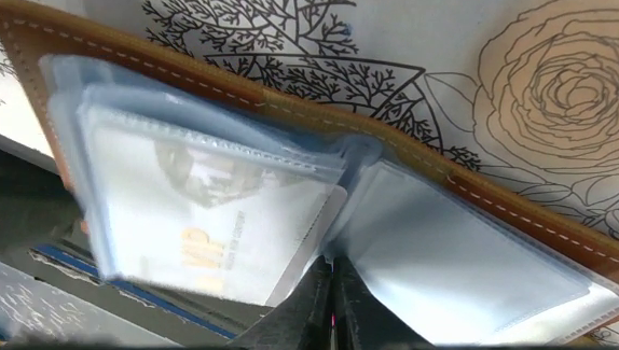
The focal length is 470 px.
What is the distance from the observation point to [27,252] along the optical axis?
25.9 centimetres

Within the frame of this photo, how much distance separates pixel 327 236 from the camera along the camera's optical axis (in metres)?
0.128

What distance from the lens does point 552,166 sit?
9.3cm

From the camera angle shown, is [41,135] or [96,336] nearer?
[41,135]

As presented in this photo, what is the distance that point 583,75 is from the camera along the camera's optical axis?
0.078 metres

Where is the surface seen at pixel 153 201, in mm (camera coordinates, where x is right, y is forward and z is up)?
(-40, 122, -7)

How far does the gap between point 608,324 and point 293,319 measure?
9.3cm

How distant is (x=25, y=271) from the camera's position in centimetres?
29.6

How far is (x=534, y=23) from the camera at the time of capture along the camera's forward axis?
0.075 metres

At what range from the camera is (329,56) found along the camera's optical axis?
0.315 feet

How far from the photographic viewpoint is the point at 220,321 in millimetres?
236

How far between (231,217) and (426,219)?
0.170 feet

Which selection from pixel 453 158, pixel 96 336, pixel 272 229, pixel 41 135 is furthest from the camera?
pixel 96 336

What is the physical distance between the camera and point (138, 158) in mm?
109

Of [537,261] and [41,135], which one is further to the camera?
[41,135]

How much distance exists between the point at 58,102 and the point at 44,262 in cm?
19.9

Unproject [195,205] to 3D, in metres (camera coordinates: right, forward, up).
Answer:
(-0.030, 0.124, -0.008)

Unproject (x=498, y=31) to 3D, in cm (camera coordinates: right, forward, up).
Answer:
(3.2, 7.9, 2.4)

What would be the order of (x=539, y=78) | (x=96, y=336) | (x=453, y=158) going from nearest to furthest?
(x=539, y=78) → (x=453, y=158) → (x=96, y=336)

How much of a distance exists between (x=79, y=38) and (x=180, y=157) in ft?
0.104
